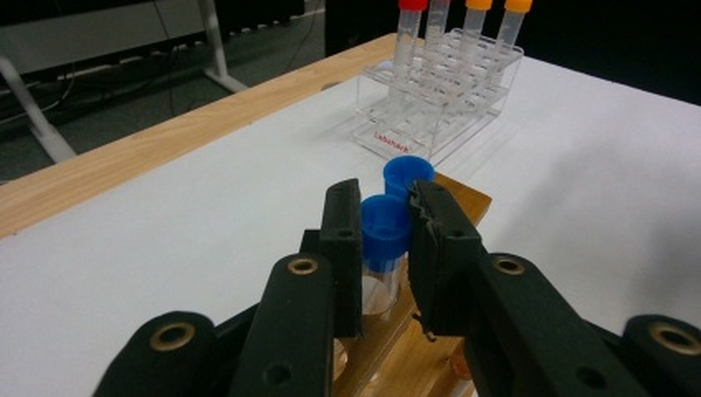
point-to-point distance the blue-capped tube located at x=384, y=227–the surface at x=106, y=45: 171.4 cm
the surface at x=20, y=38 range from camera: 118.8 cm
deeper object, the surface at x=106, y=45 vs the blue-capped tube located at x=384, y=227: the surface at x=106, y=45
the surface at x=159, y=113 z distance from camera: 152.9 cm
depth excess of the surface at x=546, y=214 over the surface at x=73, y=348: 9.3 cm
